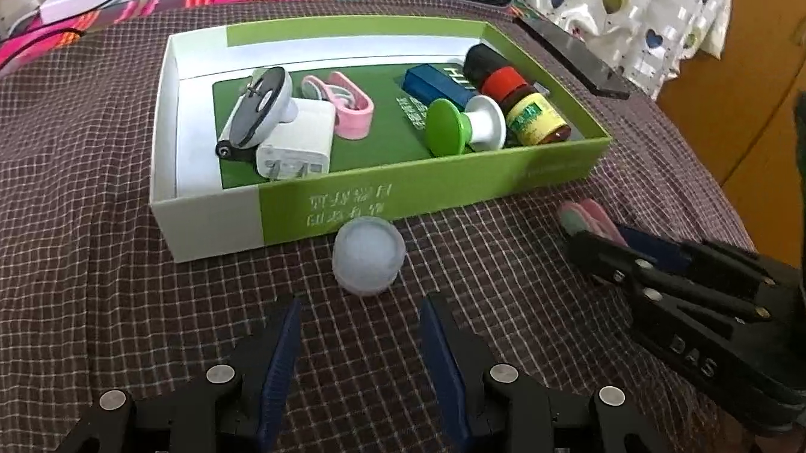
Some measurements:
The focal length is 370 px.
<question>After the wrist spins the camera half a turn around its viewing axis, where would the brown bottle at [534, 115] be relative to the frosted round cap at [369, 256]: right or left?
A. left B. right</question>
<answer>A.</answer>
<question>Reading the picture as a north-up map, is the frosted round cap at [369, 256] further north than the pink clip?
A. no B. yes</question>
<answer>A.</answer>
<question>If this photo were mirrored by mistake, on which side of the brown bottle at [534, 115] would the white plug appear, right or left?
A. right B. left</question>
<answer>A.</answer>
